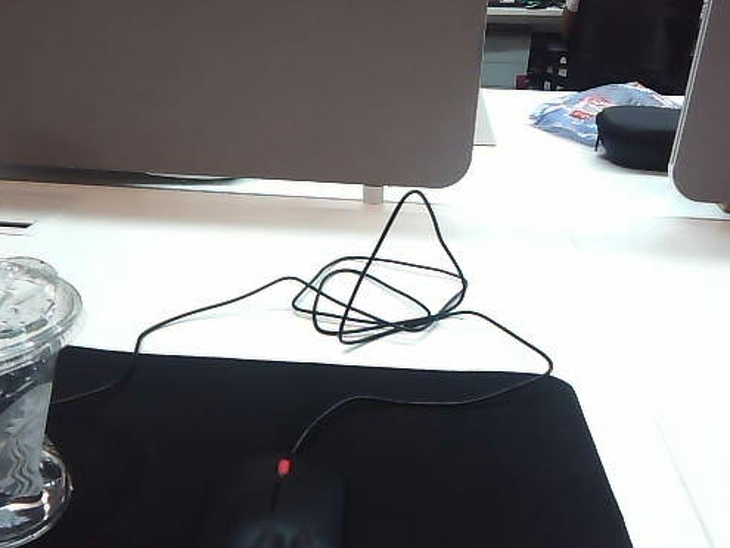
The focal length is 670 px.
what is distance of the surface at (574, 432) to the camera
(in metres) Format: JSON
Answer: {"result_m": 0.374}
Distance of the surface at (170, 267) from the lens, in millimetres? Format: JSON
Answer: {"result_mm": 570}
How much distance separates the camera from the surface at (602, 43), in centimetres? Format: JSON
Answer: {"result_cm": 280.8}
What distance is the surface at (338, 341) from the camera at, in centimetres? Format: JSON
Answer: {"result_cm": 46.6}
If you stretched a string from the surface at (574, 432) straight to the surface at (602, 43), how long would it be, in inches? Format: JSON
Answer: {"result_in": 109.4}
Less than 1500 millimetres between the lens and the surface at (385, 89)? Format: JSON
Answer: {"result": true}
